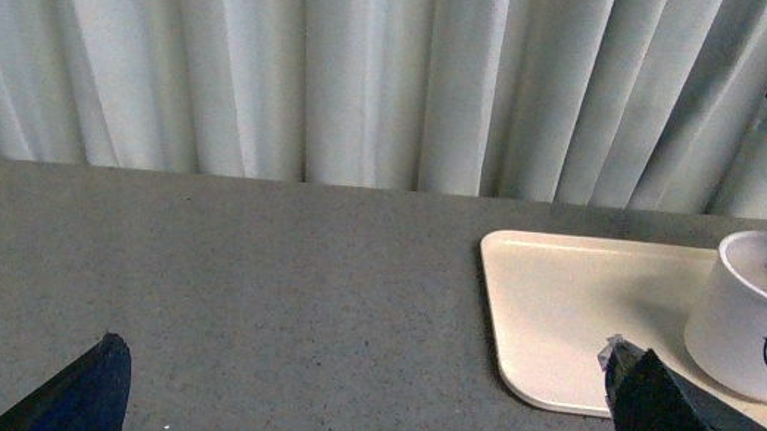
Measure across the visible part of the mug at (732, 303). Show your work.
Real size ≈ 10.9 cm
Edge pixels: (732, 234), (732, 390)
Apparent size = 390 − 234 = 156 px
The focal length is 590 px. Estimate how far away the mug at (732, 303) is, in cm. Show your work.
Depth = focal length × real size ÷ apparent size = 590 × 10.9 ÷ 156 = 41.2 cm
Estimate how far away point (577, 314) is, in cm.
49.4
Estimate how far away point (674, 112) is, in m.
0.59
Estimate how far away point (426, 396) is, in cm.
41.2
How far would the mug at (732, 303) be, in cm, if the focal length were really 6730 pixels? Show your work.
Depth = focal length × real size ÷ apparent size = 6730 × 10.9 ÷ 156 = 470.2 cm
